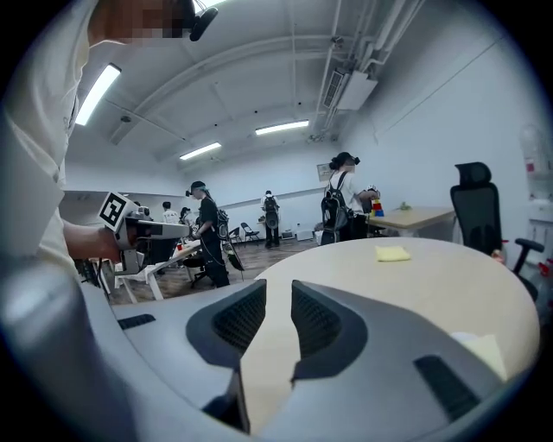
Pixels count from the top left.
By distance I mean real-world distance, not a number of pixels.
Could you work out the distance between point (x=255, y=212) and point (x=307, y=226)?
1.71 m

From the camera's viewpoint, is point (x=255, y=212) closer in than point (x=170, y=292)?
No

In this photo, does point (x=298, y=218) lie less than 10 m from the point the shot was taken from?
Yes

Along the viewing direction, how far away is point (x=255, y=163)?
4.01 m

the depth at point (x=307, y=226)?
4.00 m

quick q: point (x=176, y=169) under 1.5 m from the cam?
No

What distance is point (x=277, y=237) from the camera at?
3.45 m

